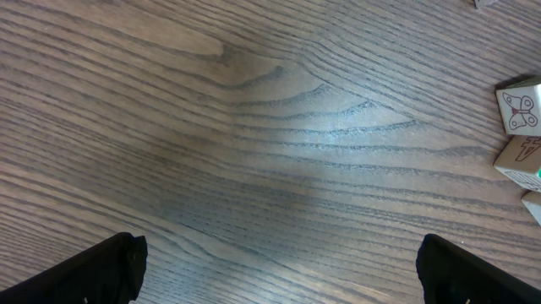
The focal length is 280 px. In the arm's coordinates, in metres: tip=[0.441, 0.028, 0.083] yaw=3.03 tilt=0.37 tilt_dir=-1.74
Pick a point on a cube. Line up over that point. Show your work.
Cube: at (519, 97)
Spot straight below the gripper: (266, 191)
Gap right in the image ≈ 0.150 m
Gap up in the image ≈ 0.063 m
Image right, in the arm's axes = (cos(yaw), sin(yaw)) = (cos(3.03), sin(3.03)) = (-0.994, 0.111)
Image up, in the arm's axes = (-sin(yaw), cos(yaw)) = (-0.111, -0.994)
Move = gap right × image right + gap up × image up = 0.150 × (-0.994, 0.111) + 0.063 × (-0.111, -0.994) = (-0.156, -0.046) m
Target = tip + move = (0.441, 0.028) + (-0.156, -0.046) = (0.285, -0.018) m
Length of the move = √((-0.156)² + (-0.046)²) = 0.163 m
Lined up to begin with (within 0.02 m)? 0.163 ≥ 0.02, so no
